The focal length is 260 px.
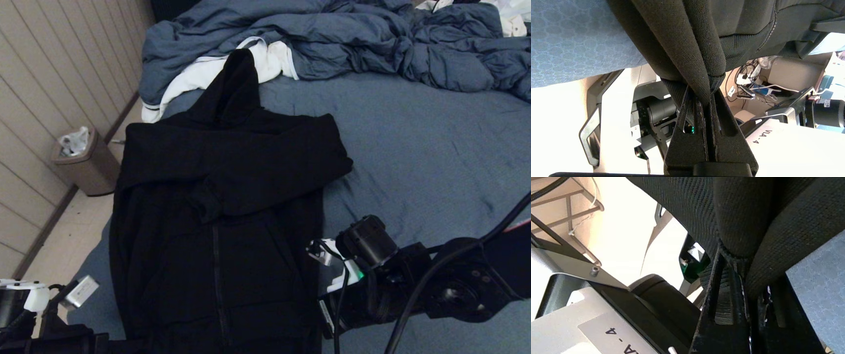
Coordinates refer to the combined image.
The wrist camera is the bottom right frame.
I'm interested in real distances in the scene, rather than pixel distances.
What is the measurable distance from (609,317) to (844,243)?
0.914ft

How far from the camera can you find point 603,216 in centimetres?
157.0

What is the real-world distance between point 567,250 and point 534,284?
0.058 metres

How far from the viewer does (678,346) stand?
0.330 m

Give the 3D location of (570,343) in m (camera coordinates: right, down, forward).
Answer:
(-0.115, 0.077, 0.277)

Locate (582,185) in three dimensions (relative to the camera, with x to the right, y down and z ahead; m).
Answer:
(-0.610, -0.465, 1.574)

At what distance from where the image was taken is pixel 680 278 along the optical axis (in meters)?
0.761

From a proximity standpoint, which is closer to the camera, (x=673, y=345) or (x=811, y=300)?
(x=811, y=300)

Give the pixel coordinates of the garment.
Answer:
(744, 186)

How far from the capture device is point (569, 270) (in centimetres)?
35.2

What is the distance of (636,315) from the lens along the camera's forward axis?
344 millimetres

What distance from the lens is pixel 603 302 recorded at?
1.107ft

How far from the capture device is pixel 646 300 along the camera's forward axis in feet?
1.308

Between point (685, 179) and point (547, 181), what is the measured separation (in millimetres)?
1674

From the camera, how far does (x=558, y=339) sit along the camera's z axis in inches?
10.83

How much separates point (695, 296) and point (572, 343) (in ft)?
1.769

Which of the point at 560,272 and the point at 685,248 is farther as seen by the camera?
the point at 685,248

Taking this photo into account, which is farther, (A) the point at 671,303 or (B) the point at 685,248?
(B) the point at 685,248
